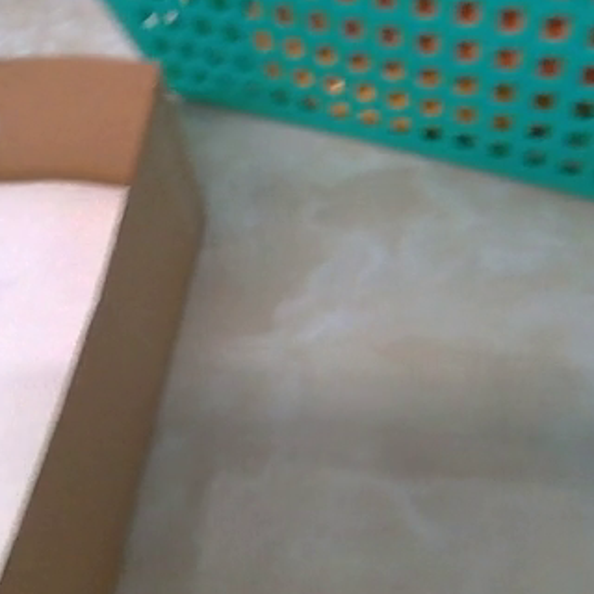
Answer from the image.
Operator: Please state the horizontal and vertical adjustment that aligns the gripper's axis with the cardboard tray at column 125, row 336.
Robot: The in-plane displacement from the gripper axis to the cardboard tray at column 125, row 336 amounts to 4.2cm to the left and 2.2cm down.
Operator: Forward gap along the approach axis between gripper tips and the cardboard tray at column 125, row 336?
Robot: Roughly 7.9cm ahead of the tips.
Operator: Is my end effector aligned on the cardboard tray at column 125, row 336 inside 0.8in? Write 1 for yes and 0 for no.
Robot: 0
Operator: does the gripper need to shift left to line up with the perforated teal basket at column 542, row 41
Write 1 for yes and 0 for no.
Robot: 0
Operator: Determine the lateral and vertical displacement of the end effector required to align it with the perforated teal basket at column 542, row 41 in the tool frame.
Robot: Move the gripper 5.7cm to the right and 4.2cm up.
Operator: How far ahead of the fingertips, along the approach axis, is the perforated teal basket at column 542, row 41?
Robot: About 10.8cm.
